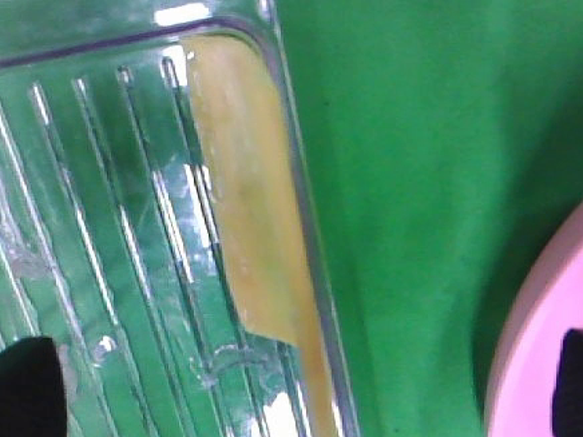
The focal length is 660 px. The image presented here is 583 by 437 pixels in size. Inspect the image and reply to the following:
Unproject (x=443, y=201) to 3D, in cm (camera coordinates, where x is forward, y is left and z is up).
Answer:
(17.6, -4.1, 0.5)

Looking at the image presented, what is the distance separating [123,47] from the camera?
15.9 cm

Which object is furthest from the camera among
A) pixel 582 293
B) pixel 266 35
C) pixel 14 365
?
pixel 582 293

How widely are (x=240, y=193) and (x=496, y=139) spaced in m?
0.068

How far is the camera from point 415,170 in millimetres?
173

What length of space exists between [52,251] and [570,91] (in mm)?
141

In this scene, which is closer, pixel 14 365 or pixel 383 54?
pixel 14 365

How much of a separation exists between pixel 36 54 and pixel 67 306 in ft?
0.226

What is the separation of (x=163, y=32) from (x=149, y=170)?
35 mm

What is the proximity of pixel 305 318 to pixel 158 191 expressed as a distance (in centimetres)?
5.4

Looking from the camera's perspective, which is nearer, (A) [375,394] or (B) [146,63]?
(B) [146,63]

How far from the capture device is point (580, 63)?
0.536ft

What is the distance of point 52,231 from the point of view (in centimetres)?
17.7

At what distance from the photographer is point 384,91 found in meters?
0.165

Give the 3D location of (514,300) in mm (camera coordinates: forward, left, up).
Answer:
(187, -63, -23)

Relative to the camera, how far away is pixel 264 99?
16.3cm

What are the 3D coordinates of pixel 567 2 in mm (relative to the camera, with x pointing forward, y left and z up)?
(158, -67, 52)

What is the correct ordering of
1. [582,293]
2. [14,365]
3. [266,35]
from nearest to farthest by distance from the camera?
[14,365] < [266,35] < [582,293]

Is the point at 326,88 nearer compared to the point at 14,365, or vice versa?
the point at 14,365

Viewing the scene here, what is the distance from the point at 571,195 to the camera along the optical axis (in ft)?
0.578

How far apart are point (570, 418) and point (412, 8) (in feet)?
0.320

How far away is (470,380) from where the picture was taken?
197 millimetres

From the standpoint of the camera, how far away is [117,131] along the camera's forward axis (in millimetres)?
167
